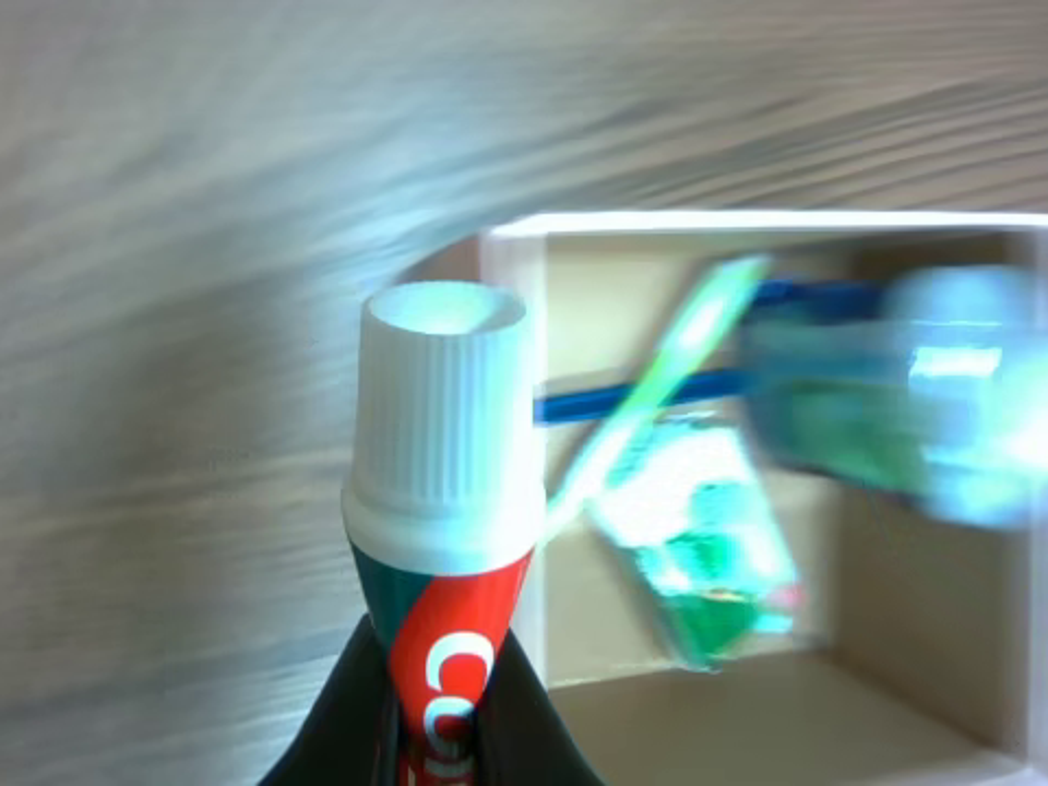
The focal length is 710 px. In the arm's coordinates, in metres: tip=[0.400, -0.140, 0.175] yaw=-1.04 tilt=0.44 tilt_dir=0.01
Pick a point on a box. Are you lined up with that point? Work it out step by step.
Box: at (920, 686)
Where the gripper would land: (332, 447)
Error right in the picture ≈ 0.226 m
Error up in the picture ≈ -0.092 m
Picture right, in the arm's axes = (cos(yaw), sin(yaw)) = (cos(-1.04), sin(-1.04)) = (0.506, -0.862)
Picture up, in the arm's axes = (-sin(yaw), cos(yaw)) = (0.862, 0.506)
Move = error right · picture right + error up · picture up = 0.226 · (0.506, -0.862) + (-0.092) · (0.862, 0.506) = (0.035, -0.241) m
Target = tip + move = (0.400, -0.140) + (0.035, -0.241) = (0.435, -0.381) m
Length of the move = √(0.035² + (-0.241)²) = 0.244 m
Lined up (within 0.02 m)? 0.244 ≥ 0.02, so no
